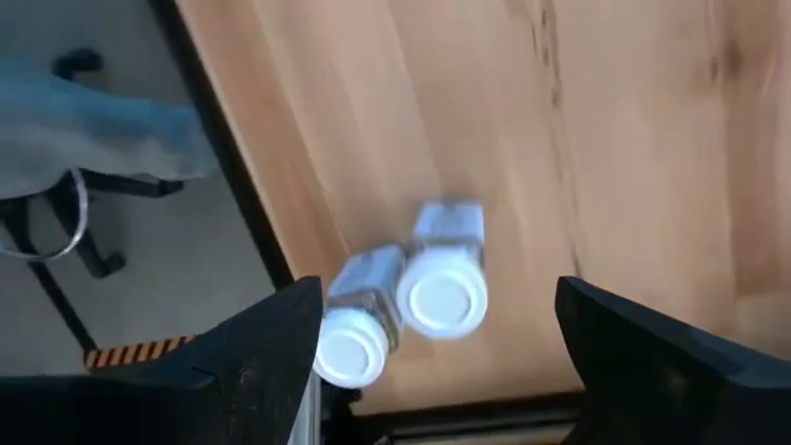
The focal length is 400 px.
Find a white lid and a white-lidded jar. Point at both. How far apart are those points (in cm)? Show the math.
White lid: pixel (352, 338), depth ≈ 21.2 cm
White-lidded jar: pixel (440, 292), depth ≈ 19.3 cm
Offset in the image plane ≈ 5.2 cm
Depth offset = 21.2 - 19.3 = 1.9 cm
Straight-line distance = √(offset in the image plane² + depth offset²) = √(5.2² + 1.9²) = 5.5 cm
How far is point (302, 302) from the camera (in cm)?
8.9
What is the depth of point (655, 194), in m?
0.262
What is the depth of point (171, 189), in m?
1.151
